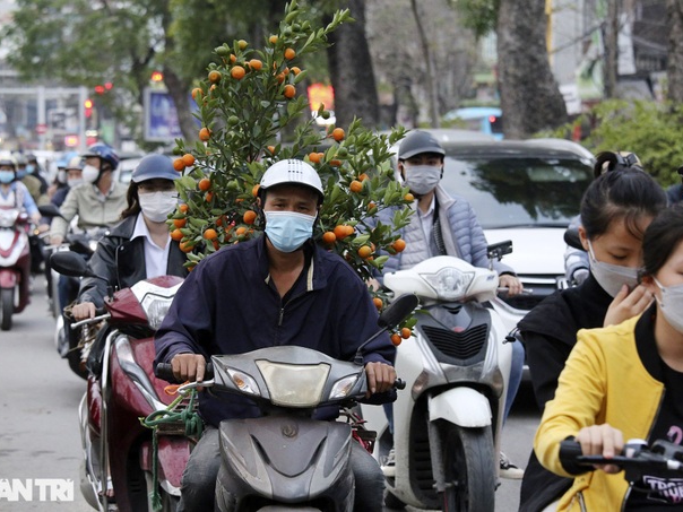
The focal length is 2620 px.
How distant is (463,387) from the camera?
1187 cm

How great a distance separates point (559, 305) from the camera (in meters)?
6.95

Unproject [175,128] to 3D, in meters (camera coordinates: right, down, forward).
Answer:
(-4.93, -3.80, 77.90)

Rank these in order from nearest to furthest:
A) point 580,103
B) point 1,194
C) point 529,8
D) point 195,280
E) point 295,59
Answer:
point 195,280, point 295,59, point 1,194, point 529,8, point 580,103

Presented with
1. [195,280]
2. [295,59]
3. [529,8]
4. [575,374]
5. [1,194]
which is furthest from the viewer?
[529,8]

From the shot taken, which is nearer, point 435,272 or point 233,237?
point 233,237

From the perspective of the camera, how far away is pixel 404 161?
46.7 feet

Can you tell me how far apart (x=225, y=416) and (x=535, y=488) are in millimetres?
2232

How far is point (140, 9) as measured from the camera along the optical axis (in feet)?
223

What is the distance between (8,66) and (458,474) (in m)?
64.7

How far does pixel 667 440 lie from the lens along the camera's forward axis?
5.90m

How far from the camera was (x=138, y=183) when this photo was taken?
13.4m

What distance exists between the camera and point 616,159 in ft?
34.6

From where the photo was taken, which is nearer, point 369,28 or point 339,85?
point 339,85

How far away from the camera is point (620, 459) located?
526 cm

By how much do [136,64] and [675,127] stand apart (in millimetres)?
48066

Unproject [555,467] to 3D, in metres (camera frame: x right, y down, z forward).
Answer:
(0.46, 0.45, 5.63)

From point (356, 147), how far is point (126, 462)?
1.60 m

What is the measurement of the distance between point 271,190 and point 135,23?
5926cm

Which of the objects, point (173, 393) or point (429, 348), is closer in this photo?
point (173, 393)

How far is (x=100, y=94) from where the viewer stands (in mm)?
78530

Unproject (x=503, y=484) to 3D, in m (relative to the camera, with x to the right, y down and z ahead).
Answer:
(0.93, 1.31, 14.95)

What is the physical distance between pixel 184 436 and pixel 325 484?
2.14 metres
